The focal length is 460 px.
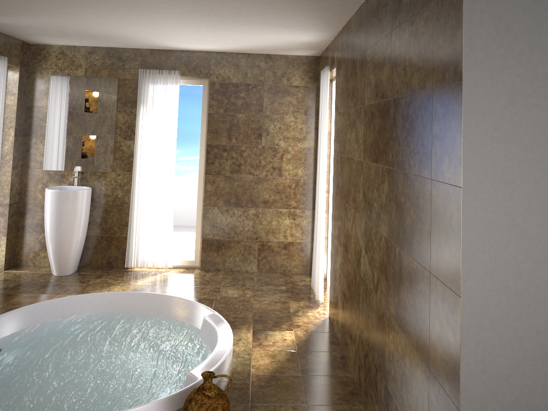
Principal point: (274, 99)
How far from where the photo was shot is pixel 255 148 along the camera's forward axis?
5328mm

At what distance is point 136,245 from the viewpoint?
5170 mm

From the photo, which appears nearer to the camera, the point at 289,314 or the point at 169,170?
the point at 289,314

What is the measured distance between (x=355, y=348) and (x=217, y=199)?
2.60 meters

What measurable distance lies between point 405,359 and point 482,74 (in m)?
1.32

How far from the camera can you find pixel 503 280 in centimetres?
152

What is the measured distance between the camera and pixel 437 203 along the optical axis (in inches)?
68.5

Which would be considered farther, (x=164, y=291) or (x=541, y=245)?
(x=164, y=291)

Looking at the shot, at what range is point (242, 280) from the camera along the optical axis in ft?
16.2

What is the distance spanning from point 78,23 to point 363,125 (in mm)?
2764

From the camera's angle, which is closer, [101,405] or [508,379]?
[508,379]

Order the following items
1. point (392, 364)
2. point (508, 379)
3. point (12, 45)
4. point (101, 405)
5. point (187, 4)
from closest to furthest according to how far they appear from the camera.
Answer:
1. point (508, 379)
2. point (392, 364)
3. point (101, 405)
4. point (187, 4)
5. point (12, 45)

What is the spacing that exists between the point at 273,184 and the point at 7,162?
2.92m

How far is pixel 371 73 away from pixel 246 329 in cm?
211

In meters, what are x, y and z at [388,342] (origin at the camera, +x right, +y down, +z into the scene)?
(0.57, 1.20, 2.29)

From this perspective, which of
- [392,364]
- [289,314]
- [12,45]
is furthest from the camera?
[12,45]

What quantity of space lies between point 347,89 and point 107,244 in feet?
11.0

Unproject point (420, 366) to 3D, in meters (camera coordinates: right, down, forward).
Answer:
(0.59, 1.06, 1.84)

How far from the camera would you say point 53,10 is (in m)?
3.74

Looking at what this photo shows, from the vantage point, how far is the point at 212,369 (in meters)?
2.67

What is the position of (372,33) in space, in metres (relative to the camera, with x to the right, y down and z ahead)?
(0.61, -0.40, 2.86)

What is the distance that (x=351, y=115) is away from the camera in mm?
3425

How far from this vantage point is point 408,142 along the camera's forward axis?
211 centimetres
